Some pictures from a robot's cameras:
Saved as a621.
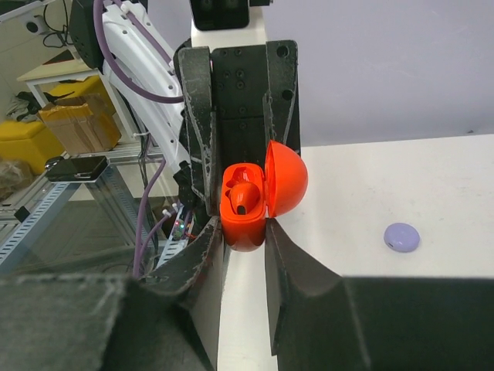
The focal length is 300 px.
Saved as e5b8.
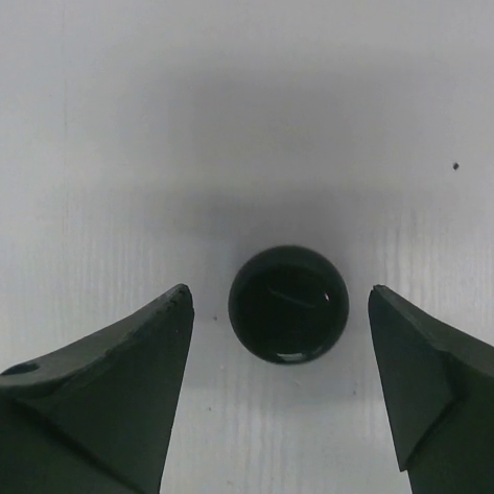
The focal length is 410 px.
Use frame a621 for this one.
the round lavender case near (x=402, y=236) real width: 5.1 cm
